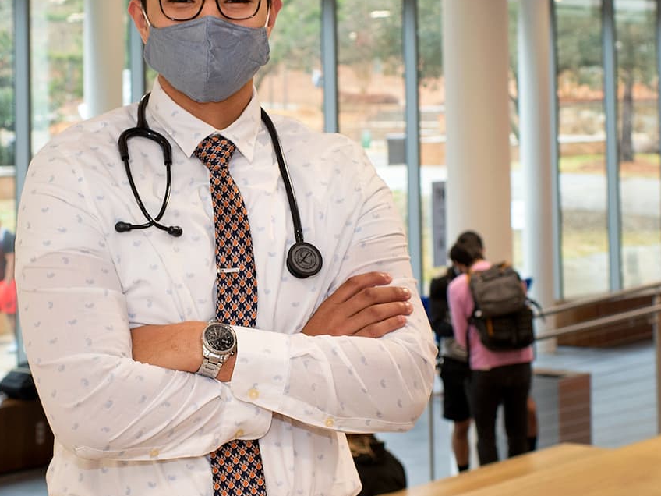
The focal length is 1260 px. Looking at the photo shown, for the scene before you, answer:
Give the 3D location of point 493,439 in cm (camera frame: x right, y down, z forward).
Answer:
(105, 123, 812)

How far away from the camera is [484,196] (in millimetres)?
11117

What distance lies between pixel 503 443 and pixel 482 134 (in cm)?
313

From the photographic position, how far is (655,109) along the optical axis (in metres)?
17.8

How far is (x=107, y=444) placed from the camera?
5.79ft

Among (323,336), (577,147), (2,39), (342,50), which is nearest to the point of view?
(323,336)

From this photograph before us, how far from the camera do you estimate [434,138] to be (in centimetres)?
1482

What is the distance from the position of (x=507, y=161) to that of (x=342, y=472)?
9.36 metres

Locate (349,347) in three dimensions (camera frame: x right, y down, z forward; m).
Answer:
(0.03, 0.15, 1.87)

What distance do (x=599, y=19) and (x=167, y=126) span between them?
15696mm

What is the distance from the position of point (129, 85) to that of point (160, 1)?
1033cm

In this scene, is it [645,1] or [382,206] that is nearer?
[382,206]

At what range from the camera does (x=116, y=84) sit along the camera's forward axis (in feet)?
37.0

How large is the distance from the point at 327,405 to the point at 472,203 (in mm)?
9405

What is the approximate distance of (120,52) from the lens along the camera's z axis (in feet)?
37.1

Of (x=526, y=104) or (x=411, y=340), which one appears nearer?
(x=411, y=340)

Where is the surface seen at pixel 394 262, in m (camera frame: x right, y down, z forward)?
(0.10, 0.02, 2.02)

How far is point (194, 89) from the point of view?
1.93m

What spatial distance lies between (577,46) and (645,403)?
6257 millimetres

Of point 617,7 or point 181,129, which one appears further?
point 617,7

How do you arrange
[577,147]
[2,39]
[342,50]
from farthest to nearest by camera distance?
1. [577,147]
2. [342,50]
3. [2,39]

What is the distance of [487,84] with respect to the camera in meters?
11.0

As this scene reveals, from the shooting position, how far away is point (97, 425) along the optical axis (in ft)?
5.78
